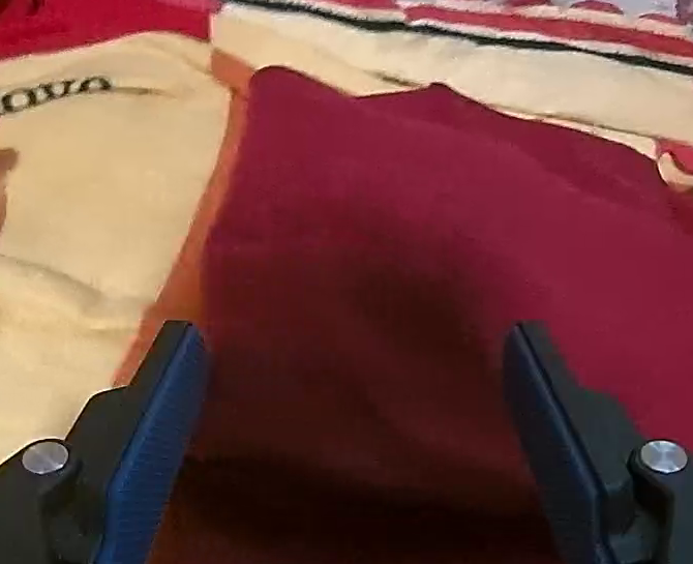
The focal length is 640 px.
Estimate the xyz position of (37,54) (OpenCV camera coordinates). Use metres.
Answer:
(-0.142, -0.098, 0.251)

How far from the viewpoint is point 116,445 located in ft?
0.29

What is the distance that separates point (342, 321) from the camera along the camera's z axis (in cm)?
16.2

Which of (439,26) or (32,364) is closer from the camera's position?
(32,364)

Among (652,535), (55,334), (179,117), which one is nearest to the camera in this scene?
(652,535)

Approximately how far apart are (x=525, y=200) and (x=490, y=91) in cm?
10.7

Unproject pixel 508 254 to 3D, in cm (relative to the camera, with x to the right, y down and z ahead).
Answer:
(4.8, -0.8, 18.5)

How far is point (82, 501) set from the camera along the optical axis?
79 millimetres

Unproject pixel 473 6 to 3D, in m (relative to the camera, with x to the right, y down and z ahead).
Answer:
(0.065, -0.139, 0.298)

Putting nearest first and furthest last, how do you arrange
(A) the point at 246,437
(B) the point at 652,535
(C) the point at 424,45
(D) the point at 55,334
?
(B) the point at 652,535
(A) the point at 246,437
(D) the point at 55,334
(C) the point at 424,45

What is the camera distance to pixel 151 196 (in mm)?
204

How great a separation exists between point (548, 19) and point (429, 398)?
0.23m

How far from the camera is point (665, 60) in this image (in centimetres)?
30.0

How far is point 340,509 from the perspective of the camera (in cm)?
13.6

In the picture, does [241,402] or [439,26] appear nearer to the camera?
[241,402]

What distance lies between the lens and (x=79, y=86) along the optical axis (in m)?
0.23

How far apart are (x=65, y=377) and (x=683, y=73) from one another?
329 millimetres

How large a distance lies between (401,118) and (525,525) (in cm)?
14.0

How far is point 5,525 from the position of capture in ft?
0.23

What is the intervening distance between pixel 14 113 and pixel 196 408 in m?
0.17

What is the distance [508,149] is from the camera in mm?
224

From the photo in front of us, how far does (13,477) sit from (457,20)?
0.29 meters

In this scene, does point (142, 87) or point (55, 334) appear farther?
point (142, 87)
